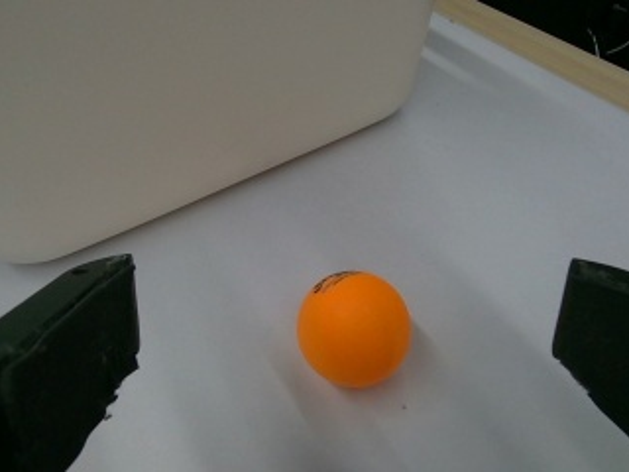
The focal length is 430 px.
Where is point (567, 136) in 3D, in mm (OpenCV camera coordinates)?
(151, -60, 259)

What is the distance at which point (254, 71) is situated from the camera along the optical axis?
173mm

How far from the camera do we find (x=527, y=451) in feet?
0.47

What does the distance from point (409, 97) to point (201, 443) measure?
0.23m

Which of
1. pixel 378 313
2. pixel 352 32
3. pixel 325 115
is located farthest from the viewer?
pixel 325 115

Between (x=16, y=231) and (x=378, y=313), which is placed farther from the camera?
(x=16, y=231)

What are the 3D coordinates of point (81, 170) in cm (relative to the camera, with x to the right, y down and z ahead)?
(-8.8, -2.5, 15.9)

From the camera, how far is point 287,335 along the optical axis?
171mm

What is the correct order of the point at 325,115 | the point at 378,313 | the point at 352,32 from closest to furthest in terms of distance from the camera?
the point at 378,313 < the point at 352,32 < the point at 325,115

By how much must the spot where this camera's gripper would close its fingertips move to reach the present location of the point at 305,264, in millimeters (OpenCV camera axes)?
(-10, 6, 81)

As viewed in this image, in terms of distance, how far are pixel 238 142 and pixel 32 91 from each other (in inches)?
3.30

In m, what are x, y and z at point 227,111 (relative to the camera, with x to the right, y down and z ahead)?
(-0.037, -0.052, 0.178)

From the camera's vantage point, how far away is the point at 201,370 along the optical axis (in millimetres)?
160

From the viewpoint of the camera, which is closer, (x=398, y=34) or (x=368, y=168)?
(x=398, y=34)

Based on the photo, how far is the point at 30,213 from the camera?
0.523ft

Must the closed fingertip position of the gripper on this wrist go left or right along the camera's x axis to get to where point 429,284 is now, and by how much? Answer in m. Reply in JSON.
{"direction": "right", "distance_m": 0.045}

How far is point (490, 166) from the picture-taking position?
240 mm

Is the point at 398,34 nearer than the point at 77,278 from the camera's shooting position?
No

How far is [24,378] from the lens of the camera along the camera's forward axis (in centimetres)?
4.7

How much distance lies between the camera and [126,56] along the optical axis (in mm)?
139

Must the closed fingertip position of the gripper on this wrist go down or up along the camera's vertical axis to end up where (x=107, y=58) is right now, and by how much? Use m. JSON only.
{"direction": "up", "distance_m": 0.064}

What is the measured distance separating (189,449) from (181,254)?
0.08 metres

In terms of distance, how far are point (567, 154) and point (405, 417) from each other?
0.610ft

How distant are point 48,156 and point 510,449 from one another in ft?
0.62

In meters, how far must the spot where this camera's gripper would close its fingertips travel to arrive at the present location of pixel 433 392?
0.08

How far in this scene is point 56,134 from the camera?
144 mm

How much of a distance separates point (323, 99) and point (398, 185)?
6.0cm
